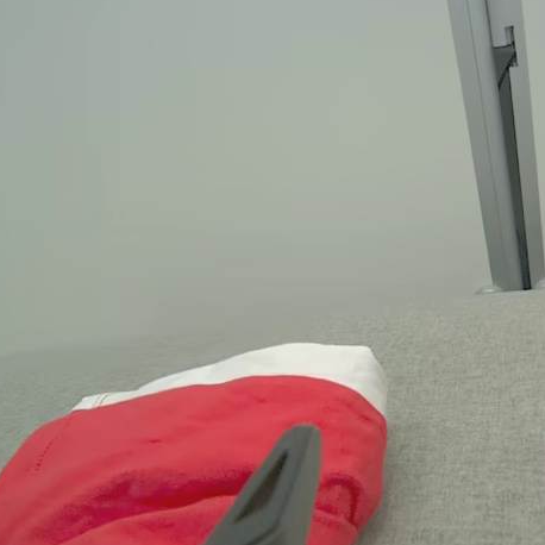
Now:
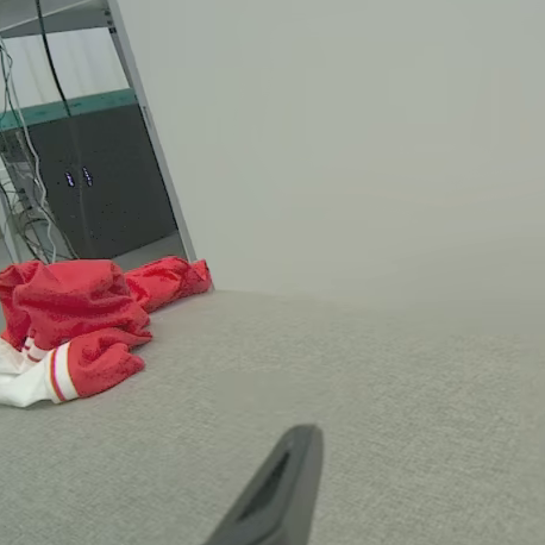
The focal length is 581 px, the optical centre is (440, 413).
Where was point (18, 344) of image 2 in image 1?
out of view
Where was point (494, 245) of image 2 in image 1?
[218, 258]
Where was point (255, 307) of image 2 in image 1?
out of view
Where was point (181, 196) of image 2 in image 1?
out of view
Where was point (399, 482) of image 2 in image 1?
hidden
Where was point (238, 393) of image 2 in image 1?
out of view
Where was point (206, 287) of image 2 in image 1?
out of view
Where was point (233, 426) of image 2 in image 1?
out of view
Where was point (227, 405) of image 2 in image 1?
out of view
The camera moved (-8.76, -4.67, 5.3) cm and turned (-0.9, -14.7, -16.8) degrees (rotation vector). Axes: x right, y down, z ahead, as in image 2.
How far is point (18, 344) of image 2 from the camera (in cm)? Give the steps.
Same point in image 1: out of view, so can't triangulate
Depth ≈ 44.4 cm
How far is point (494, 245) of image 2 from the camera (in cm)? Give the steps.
Same point in image 1: (218, 258)
Lens distortion: small
With the camera's turn undone = (218, 258) rotated by (0.9, 14.7, 16.8) degrees = (426, 223)
Parallax in x = 426 − 494 = -68 px
Pixels from centre = 426 − 440 = -14 px
Depth = (focal length × move right − pixels from centre × move ahead) ÷ parallax = (581 × (-8.76) − (-14) × 5.3) ÷ (-68) = (-5089.56 − (-74.2)) ÷ (-68) = -5015.36 ÷ (-68) = 73.8 cm
